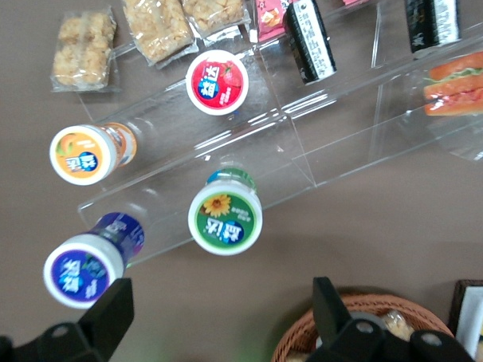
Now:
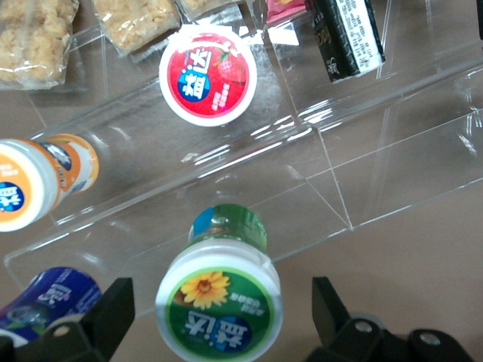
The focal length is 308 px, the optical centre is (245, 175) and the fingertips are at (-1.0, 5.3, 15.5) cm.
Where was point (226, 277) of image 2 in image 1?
[229, 198]
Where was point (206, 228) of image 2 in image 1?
[216, 178]
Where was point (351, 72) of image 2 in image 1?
[313, 78]
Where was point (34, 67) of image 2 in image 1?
[87, 74]
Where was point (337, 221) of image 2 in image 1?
[305, 180]
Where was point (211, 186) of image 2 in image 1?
[219, 156]
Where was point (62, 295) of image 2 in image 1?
[121, 226]
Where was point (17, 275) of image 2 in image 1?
[87, 219]
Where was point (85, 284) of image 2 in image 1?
[134, 223]
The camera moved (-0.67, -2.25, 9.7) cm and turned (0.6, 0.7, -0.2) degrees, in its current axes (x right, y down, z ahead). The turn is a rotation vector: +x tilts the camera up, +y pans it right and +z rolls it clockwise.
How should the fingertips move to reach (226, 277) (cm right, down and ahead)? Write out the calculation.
In image 1: (229, 198)
Lens distortion: small
With the camera's turn undone = (229, 198) rotated by (-0.6, -0.7, 0.2) degrees = (225, 201)
Shift in y = 201 - 277 = -76 px
Pixels from centre = 201 - 175 = 26 px
Depth = (focal length × move down - pixels from centre × move ahead) / shift = (308 × (-2.25) - 26 × 9.7) / (-76) = (-693 - 252.2) / (-76) = -945.2 / (-76) = 12.4 cm
Right of the camera = (x - centre x) × depth / focal length = (226 - 245) × 12.4 / 308 = -0.8 cm
Down from the camera = (y - centre y) × depth / focal length = (277 - 175) × 12.4 / 308 = 4.1 cm
From the fingertips = (right, down, depth) - fingertips = (-0.8, 4.1, 12.4) - (-1.0, 5.3, 15.5) = (0.2, -1.2, -3.1) cm
Would closing now pinch that exact spot? maybe
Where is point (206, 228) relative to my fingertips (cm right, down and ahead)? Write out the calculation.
In image 1: (216, 178)
Lens distortion: small
With the camera's turn undone = (216, 178) rotated by (-0.6, -0.7, 0.2) degrees = (212, 181)
Shift in y = 181 - 228 = -47 px
Pixels from centre = 181 - 175 = 6 px
Depth = (focal length × move down - pixels from centre × move ahead) / shift = (308 × (-2.25) - 6 × 9.7) / (-47) = (-693 - 58.2) / (-47) = -751.2 / (-47) = 16.0 cm
Right of the camera = (x - centre x) × depth / focal length = (206 - 245) × 16.0 / 308 = -2.0 cm
Down from the camera = (y - centre y) × depth / focal length = (228 - 175) × 16.0 / 308 = 2.8 cm
From the fingertips = (right, down, depth) - fingertips = (-2.0, 2.8, 16.0) - (-1.0, 5.3, 15.5) = (-1.0, -2.5, 0.5) cm
Would closing now pinch that exact spot? no
